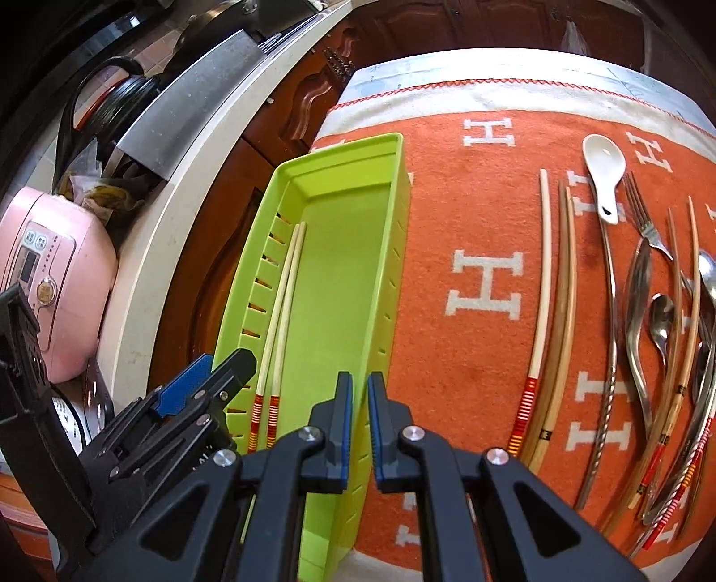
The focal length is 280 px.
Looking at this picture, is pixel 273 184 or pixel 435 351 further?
pixel 273 184

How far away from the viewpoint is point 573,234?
13.2 cm

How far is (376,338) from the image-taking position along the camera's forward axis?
13.1 cm

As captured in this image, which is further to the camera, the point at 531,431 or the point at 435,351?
the point at 435,351

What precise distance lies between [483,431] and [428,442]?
7.9 centimetres

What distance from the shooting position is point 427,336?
0.162 meters

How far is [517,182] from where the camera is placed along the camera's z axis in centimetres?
16.3

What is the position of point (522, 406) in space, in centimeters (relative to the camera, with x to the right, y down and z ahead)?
(8.9, 5.3, 12.3)

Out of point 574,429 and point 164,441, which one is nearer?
point 164,441

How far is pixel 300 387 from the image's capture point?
0.188 metres

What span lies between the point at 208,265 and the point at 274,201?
12.9 centimetres

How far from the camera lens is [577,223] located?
0.135m

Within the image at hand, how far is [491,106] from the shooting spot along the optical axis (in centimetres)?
19.2

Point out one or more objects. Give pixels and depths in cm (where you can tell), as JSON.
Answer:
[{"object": "pink rice cooker", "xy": [49, 277]}, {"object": "fork", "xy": [647, 219]}, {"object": "green tray", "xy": [385, 286], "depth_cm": 14.0}, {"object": "white spoon", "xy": [604, 170]}]

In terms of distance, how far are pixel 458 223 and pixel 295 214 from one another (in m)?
0.142

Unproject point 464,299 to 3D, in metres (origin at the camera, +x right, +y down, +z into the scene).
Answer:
(0.064, -0.005, 0.158)

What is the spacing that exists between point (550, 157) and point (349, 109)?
25.0 cm

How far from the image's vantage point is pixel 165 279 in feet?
0.700
